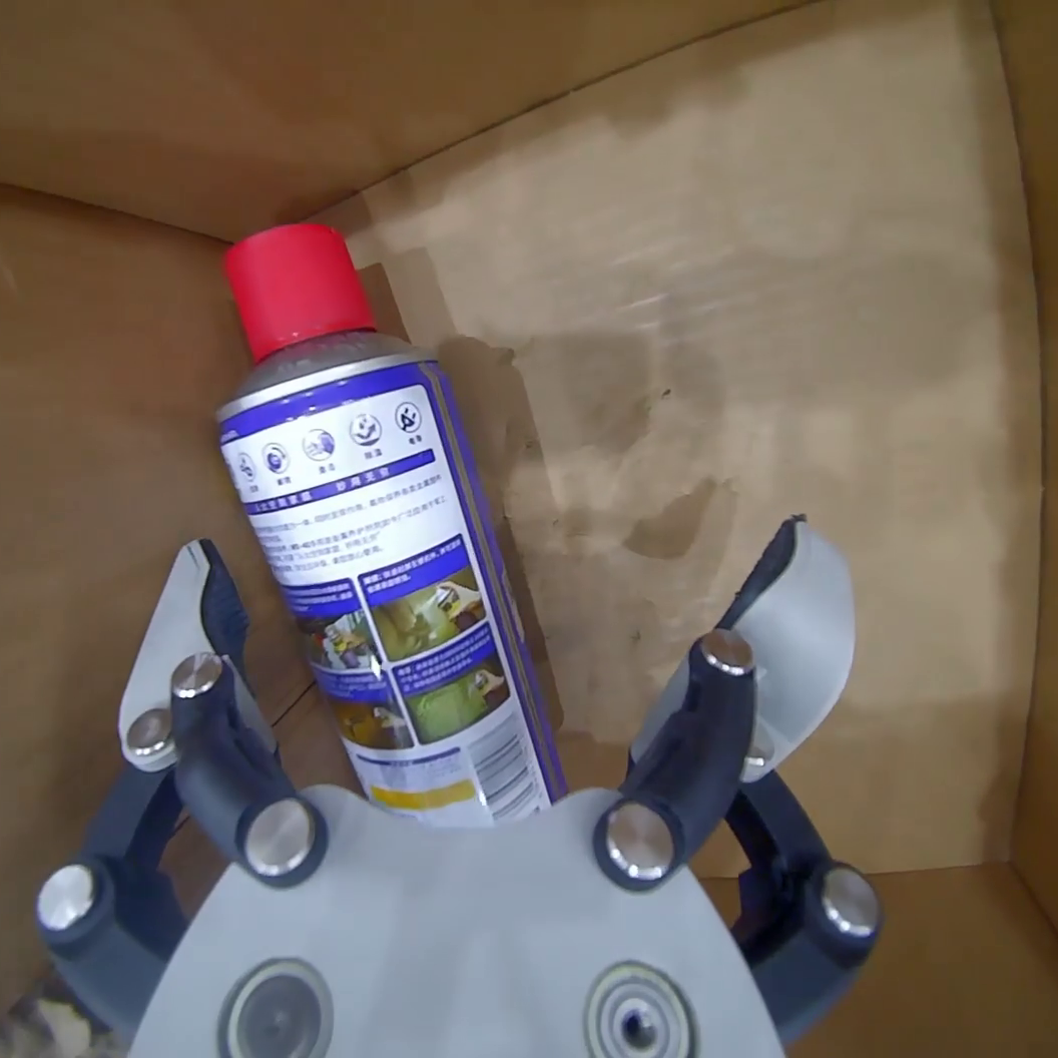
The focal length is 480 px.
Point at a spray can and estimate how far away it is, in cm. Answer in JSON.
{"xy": [378, 521], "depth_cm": 11.1}
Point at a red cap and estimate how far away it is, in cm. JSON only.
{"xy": [299, 288], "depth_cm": 11.4}
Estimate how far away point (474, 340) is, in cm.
15.2
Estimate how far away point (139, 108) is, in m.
0.084
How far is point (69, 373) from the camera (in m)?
0.099
